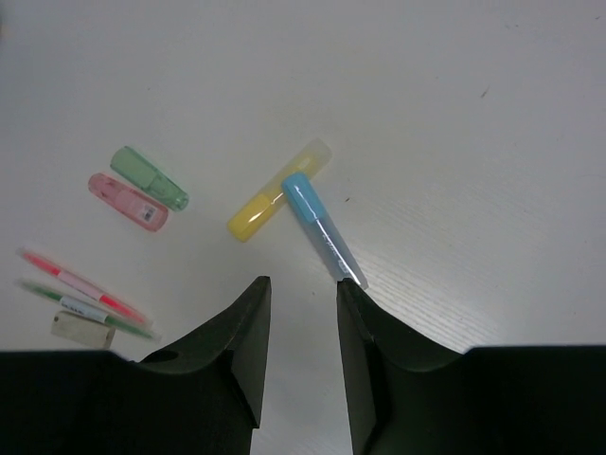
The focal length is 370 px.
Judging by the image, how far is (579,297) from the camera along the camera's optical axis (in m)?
0.314

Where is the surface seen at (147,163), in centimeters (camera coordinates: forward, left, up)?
(35.7, 15.7, 6.6)

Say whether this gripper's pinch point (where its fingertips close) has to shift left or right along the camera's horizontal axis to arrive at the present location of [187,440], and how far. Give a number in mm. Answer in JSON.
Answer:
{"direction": "left", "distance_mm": 16}

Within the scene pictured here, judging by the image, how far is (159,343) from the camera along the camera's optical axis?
1.093 ft

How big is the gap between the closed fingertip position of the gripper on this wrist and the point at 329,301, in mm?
185

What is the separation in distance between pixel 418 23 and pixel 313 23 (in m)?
0.103

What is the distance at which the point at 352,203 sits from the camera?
34.1 centimetres

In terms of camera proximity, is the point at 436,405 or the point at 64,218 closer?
the point at 436,405

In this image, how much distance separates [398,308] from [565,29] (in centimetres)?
31.0

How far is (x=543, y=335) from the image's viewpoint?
1.022 feet

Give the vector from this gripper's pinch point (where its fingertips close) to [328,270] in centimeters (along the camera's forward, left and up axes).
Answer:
(18.4, -1.9, -1.3)

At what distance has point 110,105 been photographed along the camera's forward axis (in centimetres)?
37.5

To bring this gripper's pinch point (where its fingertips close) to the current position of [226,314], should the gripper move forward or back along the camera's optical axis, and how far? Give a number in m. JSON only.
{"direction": "back", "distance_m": 0.047}

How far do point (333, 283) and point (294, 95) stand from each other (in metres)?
0.185

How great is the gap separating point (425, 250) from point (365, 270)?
0.056m

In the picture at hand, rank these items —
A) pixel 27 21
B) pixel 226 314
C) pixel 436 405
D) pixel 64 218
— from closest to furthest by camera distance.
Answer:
1. pixel 436 405
2. pixel 226 314
3. pixel 64 218
4. pixel 27 21

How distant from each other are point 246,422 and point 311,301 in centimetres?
23.6

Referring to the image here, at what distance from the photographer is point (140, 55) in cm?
38.2

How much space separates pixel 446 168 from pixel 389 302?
0.133m

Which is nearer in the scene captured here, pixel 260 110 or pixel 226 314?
pixel 226 314

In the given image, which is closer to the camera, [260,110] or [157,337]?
[157,337]

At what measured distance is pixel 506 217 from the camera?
32.9 centimetres

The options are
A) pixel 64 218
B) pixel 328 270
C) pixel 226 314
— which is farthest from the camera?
pixel 64 218

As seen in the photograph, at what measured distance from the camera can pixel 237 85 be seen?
1.207 feet

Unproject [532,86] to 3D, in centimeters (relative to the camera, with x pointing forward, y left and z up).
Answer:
(34.5, -20.9, 13.6)

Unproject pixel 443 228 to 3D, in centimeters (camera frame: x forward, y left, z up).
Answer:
(33.1, -11.9, 0.3)

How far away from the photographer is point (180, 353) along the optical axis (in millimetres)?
76
